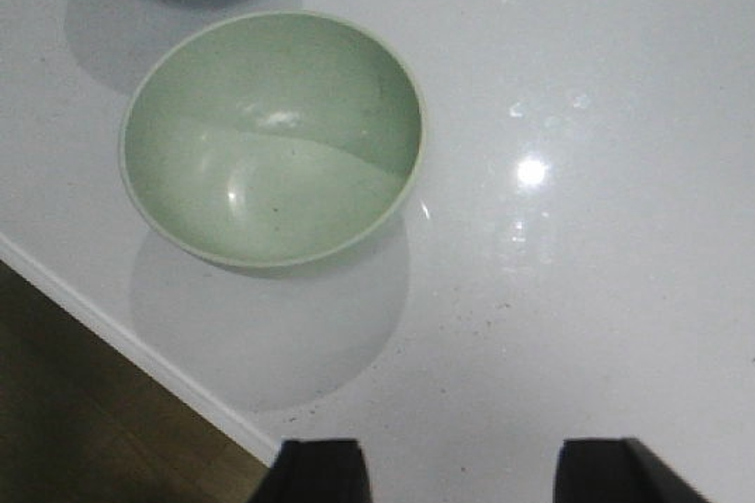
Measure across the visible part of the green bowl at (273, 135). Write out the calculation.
Physical size ≈ 13.0 cm
Edges: (121, 139), (422, 139)
Size in pixels = 422 - 121 = 301 px
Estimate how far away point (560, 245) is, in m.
0.351
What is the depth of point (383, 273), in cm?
34.4
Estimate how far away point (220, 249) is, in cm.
32.6
